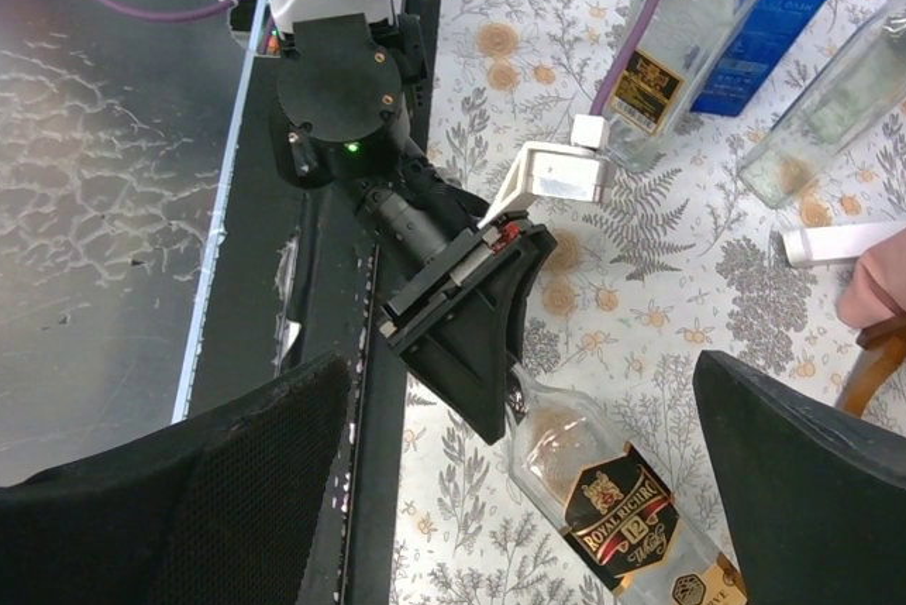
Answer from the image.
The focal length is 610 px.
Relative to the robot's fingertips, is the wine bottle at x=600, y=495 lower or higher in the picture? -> Lower
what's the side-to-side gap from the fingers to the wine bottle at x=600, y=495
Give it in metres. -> Right: 0.041 m
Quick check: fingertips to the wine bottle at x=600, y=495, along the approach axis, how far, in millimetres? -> 47 mm
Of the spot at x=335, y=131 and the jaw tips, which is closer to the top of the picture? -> The spot at x=335, y=131
